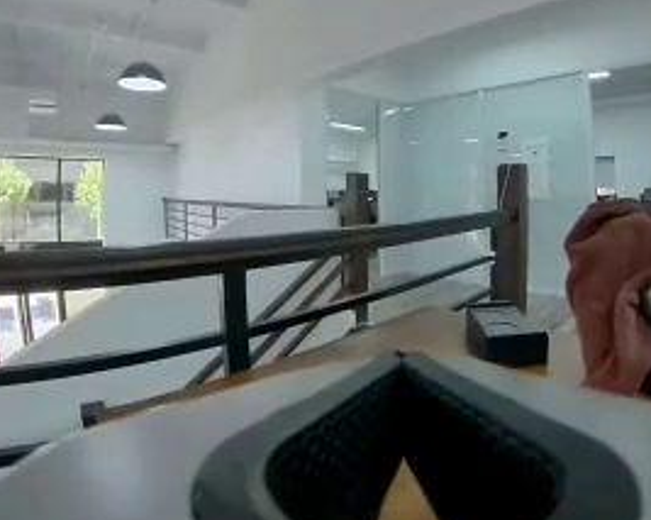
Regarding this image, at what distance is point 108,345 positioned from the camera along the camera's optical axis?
209.3 centimetres

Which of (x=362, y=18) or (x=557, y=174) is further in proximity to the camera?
(x=557, y=174)

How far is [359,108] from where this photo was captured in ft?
14.669

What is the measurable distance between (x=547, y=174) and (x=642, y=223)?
3869mm

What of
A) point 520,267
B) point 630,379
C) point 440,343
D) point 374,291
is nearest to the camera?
point 630,379

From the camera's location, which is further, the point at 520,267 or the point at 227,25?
the point at 227,25

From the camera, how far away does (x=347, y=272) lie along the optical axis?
10.639 ft

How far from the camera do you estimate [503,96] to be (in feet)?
11.472

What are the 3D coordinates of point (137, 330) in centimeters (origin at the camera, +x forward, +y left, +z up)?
(216.3, 109.7, -43.9)

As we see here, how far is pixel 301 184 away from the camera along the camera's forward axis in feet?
12.809

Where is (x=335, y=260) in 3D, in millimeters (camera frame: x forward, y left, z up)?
(3148, -80, -3)

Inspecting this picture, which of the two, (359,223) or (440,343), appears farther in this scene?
(359,223)

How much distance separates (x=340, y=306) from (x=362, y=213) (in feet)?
6.386

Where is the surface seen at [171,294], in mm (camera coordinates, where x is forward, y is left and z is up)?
(2266, 929, -225)

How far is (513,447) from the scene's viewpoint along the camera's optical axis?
68mm

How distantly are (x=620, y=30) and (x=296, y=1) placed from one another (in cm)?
335.7

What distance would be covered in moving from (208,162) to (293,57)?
252.3 cm

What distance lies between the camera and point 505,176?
6.225 feet

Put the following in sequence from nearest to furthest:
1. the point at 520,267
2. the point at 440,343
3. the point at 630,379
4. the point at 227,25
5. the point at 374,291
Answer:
the point at 630,379
the point at 440,343
the point at 374,291
the point at 520,267
the point at 227,25

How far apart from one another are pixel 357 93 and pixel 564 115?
2.570m

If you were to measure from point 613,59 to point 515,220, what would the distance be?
7.829ft

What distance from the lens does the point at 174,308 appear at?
2269 mm

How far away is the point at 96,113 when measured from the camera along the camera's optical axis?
210.46 inches
